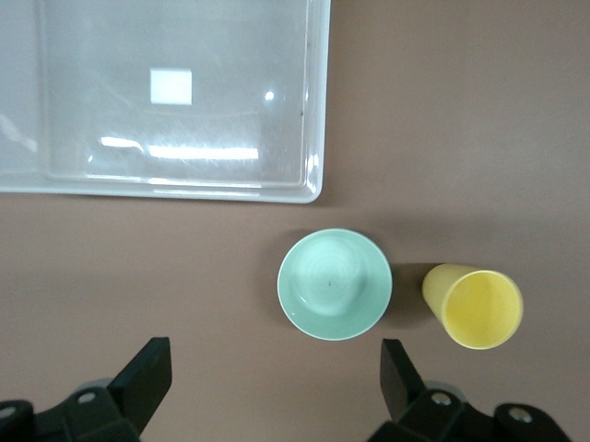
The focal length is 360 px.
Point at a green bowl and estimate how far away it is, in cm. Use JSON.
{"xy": [335, 284], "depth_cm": 41.7}
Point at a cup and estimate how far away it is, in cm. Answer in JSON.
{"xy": [476, 303], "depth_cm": 39.3}
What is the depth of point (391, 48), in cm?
39.1
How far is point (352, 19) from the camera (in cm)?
38.7
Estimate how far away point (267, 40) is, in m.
0.387
